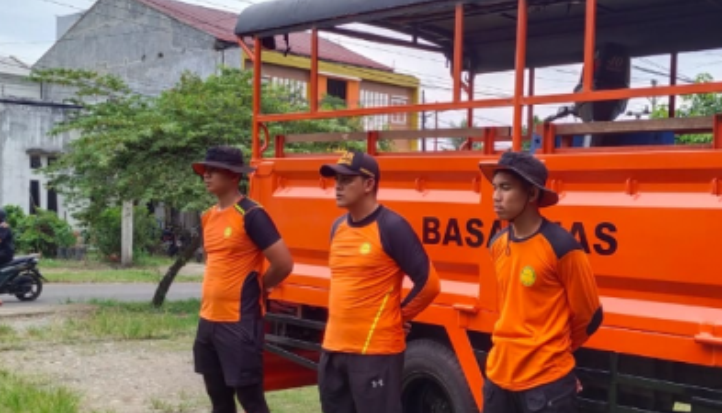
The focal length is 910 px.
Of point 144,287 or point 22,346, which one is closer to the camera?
point 22,346

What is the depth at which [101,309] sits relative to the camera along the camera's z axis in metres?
13.9

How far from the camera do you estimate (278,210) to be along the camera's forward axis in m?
6.19

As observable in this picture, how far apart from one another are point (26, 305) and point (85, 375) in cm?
683

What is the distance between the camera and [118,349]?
33.3 ft

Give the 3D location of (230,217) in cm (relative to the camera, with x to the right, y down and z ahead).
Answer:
(-69, 6, 483)

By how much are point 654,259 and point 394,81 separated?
67.4ft

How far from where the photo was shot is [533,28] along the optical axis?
640cm

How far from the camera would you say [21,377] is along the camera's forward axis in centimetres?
820

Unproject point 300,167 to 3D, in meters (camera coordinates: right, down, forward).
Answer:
(-0.40, -0.26, 6.03)

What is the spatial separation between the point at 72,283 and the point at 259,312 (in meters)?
15.8

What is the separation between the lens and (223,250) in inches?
189

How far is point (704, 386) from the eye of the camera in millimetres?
4114

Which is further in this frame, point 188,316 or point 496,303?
point 188,316

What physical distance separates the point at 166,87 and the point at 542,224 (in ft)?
80.2

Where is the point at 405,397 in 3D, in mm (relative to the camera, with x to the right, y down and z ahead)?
(261, 1135, 5436)

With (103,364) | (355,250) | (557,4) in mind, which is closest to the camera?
(355,250)

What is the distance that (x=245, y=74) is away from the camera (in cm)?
1431

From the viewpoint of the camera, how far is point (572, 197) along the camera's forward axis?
459 centimetres

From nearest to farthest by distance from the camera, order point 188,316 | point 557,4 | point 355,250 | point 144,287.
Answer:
point 355,250, point 557,4, point 188,316, point 144,287

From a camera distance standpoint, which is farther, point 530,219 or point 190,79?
point 190,79

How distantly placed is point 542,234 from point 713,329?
967mm

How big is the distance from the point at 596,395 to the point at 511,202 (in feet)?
4.79
